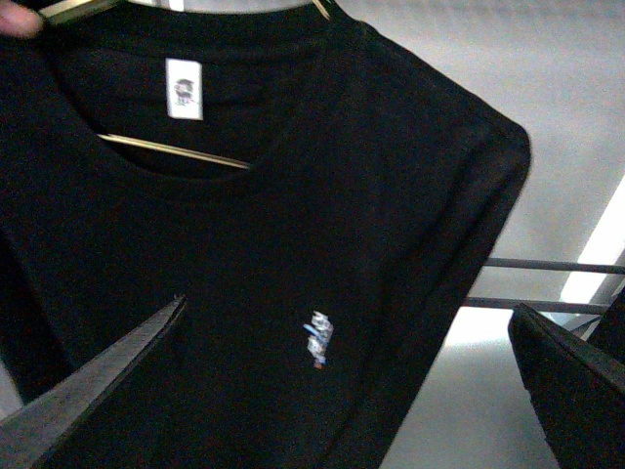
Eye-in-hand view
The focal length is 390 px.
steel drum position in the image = Not in the image.
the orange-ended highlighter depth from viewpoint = No orange-ended highlighter in view.
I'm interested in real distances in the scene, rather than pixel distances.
d(point x=586, y=383, point x=67, y=144) = 10.0 inches.
point x=93, y=169 compared to the small chest logo, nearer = Point x=93, y=169.
